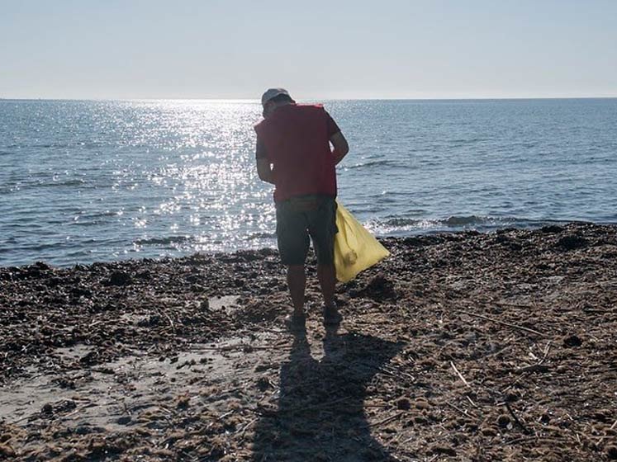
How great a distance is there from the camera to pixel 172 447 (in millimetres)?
4079

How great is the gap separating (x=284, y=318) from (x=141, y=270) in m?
4.08

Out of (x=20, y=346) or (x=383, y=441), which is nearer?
(x=383, y=441)

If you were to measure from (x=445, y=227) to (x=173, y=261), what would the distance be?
26.7 feet

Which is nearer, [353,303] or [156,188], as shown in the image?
[353,303]

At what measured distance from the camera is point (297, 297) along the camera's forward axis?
21.2 feet

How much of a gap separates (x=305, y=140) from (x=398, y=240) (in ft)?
23.4

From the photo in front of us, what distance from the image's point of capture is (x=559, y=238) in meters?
11.5

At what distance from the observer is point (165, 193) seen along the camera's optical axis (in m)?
25.5

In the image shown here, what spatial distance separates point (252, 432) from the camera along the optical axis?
427cm

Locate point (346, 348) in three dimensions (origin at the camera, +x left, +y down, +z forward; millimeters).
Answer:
(-297, 923, 5687)

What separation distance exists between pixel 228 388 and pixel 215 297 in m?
3.31

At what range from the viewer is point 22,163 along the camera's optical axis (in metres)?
35.8

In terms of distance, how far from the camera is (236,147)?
2349 inches

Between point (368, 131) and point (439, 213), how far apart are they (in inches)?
2192

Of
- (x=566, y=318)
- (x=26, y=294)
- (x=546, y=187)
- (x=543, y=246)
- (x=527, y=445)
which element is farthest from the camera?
(x=546, y=187)

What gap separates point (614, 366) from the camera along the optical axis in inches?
204

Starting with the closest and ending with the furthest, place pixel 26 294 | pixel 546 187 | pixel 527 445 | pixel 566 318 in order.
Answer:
pixel 527 445, pixel 566 318, pixel 26 294, pixel 546 187

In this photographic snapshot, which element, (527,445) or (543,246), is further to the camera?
(543,246)

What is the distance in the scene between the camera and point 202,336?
6.21m

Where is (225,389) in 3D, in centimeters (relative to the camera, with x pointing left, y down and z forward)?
(56, 108, 490)

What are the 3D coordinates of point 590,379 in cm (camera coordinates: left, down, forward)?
(-191, 101, 498)

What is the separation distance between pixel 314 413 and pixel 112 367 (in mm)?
1780
